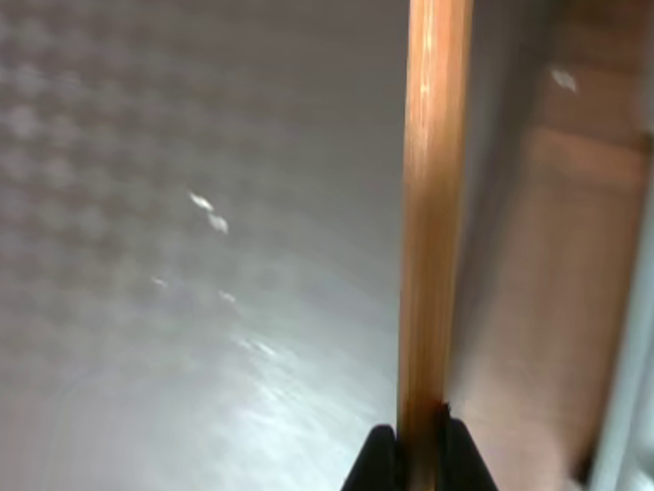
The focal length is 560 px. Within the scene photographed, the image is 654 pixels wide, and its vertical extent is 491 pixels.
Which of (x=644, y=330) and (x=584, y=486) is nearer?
(x=644, y=330)

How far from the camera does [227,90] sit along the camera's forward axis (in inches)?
9.25

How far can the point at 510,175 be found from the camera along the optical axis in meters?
0.22

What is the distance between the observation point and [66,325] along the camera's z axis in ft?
0.86

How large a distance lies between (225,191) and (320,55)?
67mm

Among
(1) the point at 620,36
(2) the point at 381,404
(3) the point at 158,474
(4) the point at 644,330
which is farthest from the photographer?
(3) the point at 158,474

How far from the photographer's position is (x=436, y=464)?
73 mm

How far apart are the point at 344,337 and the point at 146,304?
8.7cm

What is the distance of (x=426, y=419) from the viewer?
0.270ft

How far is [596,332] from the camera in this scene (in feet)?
0.72

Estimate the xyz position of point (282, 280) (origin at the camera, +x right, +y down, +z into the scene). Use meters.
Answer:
(-0.018, 0.015, 0.241)

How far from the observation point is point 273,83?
23.1cm

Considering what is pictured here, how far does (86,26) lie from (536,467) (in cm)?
26.4

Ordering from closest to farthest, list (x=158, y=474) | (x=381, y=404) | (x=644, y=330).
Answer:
(x=644, y=330) < (x=381, y=404) < (x=158, y=474)

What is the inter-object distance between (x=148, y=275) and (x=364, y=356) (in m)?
0.10

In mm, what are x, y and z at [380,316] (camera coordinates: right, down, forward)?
(23, 30, 235)

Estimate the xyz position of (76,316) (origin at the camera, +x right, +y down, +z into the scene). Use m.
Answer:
(-0.108, 0.032, 0.260)

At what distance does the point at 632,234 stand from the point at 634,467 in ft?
0.30

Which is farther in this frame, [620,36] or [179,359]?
[179,359]

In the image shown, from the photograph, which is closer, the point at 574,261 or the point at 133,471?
the point at 574,261

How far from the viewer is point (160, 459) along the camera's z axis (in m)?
0.26

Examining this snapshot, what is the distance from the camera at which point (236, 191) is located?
24.0 cm

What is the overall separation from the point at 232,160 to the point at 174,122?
0.03 m
